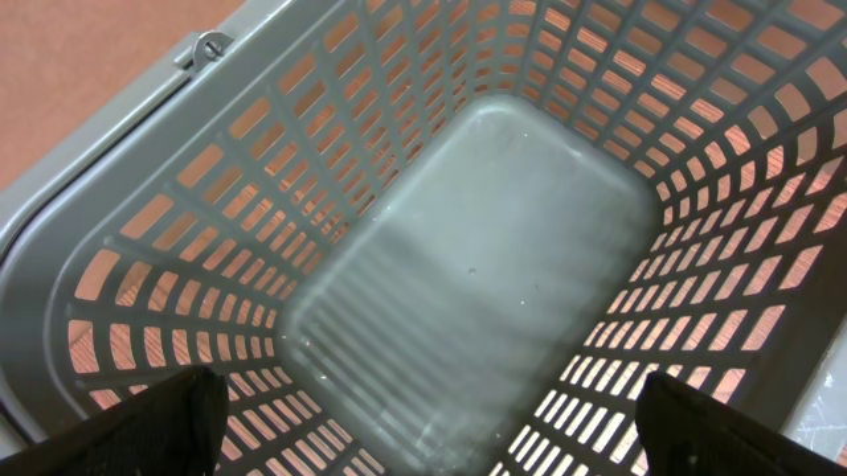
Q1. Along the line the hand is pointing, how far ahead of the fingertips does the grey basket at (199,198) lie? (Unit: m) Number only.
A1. 0.125

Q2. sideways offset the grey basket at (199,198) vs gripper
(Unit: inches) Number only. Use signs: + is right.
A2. -4.3

